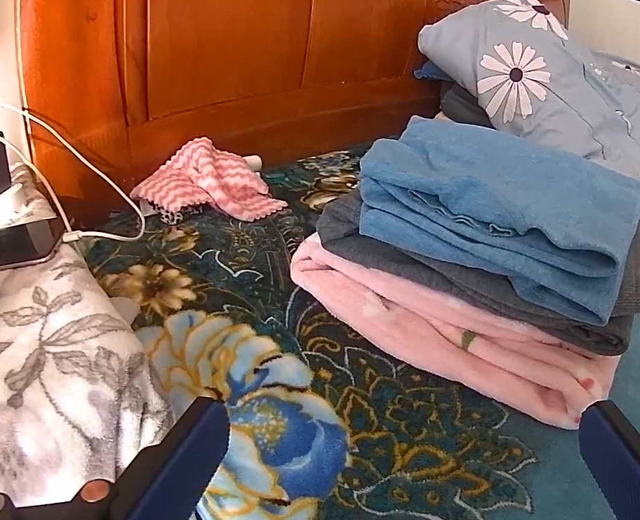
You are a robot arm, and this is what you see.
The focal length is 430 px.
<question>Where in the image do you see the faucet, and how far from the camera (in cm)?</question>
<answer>no faucet in view</answer>
